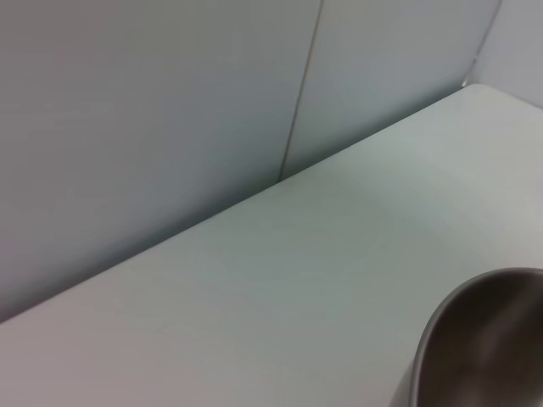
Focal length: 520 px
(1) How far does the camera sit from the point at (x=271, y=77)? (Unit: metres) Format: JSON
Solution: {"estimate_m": 0.387}
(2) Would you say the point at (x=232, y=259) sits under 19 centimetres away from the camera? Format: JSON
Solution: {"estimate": false}
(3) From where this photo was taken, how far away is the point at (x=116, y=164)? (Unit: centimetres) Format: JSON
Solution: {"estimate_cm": 32.0}
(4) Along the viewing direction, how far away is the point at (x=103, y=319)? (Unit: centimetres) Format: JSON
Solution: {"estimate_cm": 31.8}
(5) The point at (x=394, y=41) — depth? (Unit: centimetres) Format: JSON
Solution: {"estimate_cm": 50.6}
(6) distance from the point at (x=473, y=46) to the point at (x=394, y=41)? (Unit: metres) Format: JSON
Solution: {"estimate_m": 0.229}
